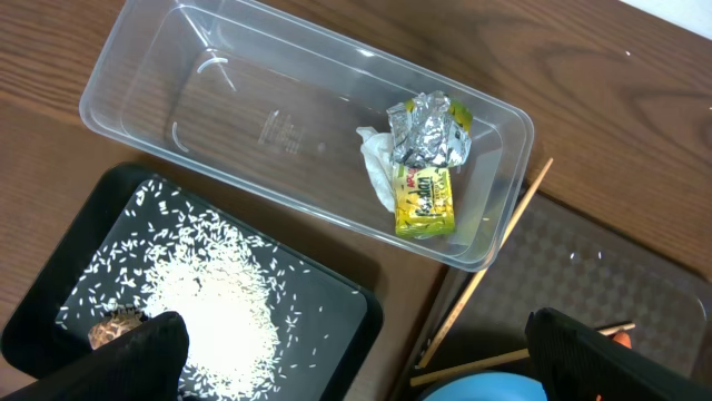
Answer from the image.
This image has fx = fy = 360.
Along the gripper's forward direction, how far do the fingertips have left to the black tray seen at (x=40, y=345)?
Options: 69.9 cm | 32.8 cm | 15.4 cm | 7.2 cm
15.4 cm
Where does the black tray seen at (x=40, y=345) sit, left or right, with respect to the gripper?
Options: right | left
left
Relative to the claw's center line in the wrist camera, how far up or down is the black tray seen at (x=40, y=345)?
Options: up by 17.9 cm | down by 17.9 cm
down by 17.9 cm
